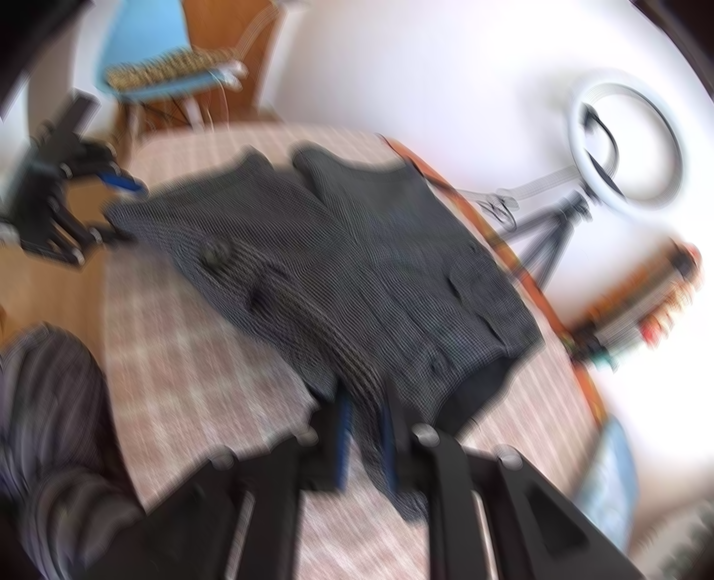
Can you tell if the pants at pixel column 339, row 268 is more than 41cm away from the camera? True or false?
False.

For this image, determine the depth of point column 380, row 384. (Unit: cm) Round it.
10cm.

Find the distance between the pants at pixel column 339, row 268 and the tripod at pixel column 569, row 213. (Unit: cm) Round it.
38cm.

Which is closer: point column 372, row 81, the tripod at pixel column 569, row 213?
The tripod at pixel column 569, row 213.

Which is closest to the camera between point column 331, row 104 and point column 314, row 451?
Point column 314, row 451.

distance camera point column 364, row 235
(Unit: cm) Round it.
29cm.

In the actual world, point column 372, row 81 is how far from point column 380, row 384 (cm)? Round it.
93cm.

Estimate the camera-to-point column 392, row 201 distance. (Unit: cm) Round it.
35cm.

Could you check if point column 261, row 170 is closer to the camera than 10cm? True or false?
False.

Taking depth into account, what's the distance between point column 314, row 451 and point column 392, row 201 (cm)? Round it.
34cm.

